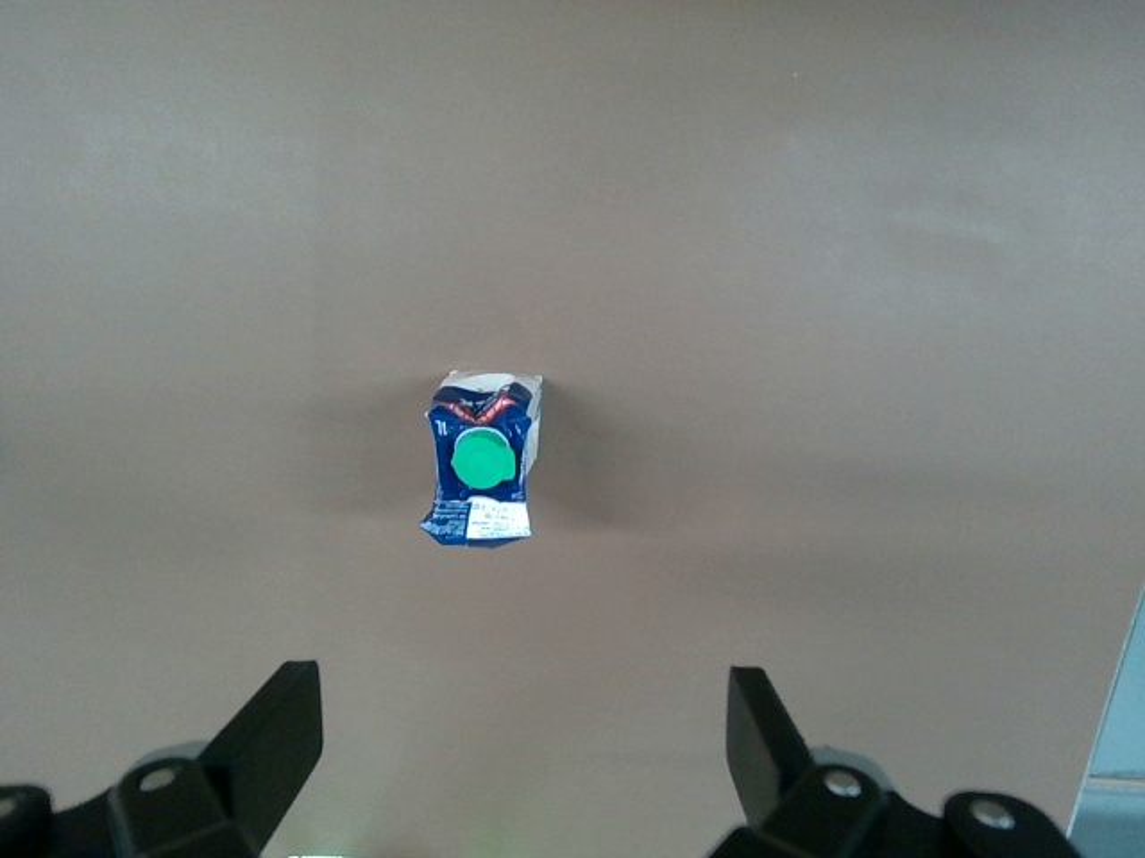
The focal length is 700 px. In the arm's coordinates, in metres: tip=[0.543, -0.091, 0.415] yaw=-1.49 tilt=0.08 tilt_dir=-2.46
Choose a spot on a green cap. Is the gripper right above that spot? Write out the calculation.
Green cap: at (483, 463)
Where the gripper would land: (536, 415)
Gap right in the image ≈ -0.028 m
Gap up in the image ≈ 0.002 m
Image right, in the arm's axes = (cos(yaw), sin(yaw)) = (cos(-1.49), sin(-1.49)) = (0.081, -0.997)
Image up, in the arm's axes = (-sin(yaw), cos(yaw)) = (0.997, 0.081)
Move = gap right * image right + gap up * image up = -0.028 * (0.081, -0.997) + 0.002 * (0.997, 0.081) = (0.000, 0.028) m
New position = tip + move = (0.543, -0.091) + (0.000, 0.028) = (0.543, -0.063) m
Distance to move = sqrt(0.000^2 + 0.028^2) = 0.028 m
Lined up (within 0.02 m)? 0.028 >= 0.02, so no
